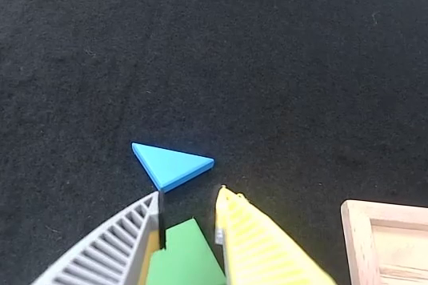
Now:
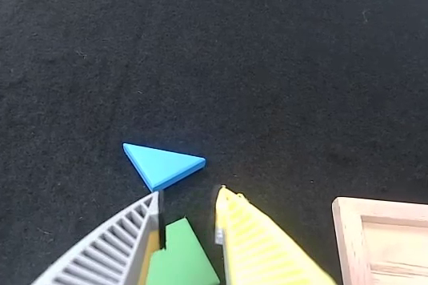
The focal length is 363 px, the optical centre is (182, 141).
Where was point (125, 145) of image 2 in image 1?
[133, 144]
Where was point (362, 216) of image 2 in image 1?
[372, 219]
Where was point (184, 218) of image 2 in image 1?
[192, 219]
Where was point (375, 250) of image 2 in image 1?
[384, 253]
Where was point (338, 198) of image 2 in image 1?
[346, 201]
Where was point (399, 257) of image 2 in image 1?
[408, 261]
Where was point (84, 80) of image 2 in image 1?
[93, 79]
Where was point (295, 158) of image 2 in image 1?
[304, 160]
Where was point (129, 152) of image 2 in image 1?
[137, 152]
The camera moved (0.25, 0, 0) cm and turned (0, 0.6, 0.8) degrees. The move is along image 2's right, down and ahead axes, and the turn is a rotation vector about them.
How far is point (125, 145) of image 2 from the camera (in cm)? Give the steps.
Same point in image 1: (133, 144)
Lens distortion: small
With the camera's turn undone = (133, 144) rotated by (0, -0.6, -0.8) degrees = (129, 145)
Shift in x = 129 − 125 = 4 px, too small to triangulate
Estimated depth ≈ 17.9 cm
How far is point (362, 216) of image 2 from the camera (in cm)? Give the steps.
Same point in image 1: (372, 219)
Lens distortion: small
With the camera's turn undone = (372, 219) rotated by (0, -0.6, -0.8) degrees = (368, 216)
Shift in x = 368 − 362 = 6 px, too small to triangulate
Estimated depth ≈ 16.0 cm
